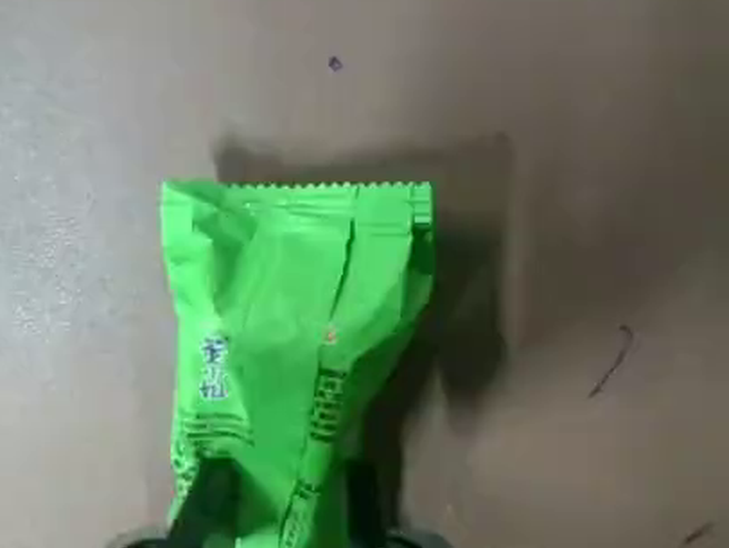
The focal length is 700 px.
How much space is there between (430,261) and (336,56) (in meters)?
0.049

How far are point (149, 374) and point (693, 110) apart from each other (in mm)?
145

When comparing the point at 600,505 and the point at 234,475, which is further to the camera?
the point at 600,505

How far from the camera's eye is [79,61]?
0.152 metres

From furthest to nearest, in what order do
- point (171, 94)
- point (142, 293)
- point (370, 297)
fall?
point (142, 293), point (171, 94), point (370, 297)

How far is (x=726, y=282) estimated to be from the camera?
0.161 metres

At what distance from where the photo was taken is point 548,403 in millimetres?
178

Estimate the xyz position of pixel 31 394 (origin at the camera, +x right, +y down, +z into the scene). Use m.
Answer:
(-0.093, 0.034, 0.191)

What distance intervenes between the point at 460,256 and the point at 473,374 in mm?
32

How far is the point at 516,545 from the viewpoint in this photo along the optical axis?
0.197m

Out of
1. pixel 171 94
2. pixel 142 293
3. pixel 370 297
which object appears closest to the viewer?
pixel 370 297

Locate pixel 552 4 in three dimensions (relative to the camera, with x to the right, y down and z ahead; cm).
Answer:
(3.8, -5.5, 14.0)

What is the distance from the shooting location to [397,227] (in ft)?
0.445

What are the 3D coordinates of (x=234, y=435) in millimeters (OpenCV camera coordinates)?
(-26, 33, 141)

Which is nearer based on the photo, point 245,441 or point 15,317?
point 245,441

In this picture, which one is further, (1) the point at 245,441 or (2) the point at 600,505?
(2) the point at 600,505

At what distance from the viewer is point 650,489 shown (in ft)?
0.610

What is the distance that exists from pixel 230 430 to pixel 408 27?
0.297 ft

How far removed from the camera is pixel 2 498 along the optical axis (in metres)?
0.208

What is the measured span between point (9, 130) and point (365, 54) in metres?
0.087

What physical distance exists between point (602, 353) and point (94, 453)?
0.141 m

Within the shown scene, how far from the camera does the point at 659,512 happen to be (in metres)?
0.189

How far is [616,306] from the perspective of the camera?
0.544 ft
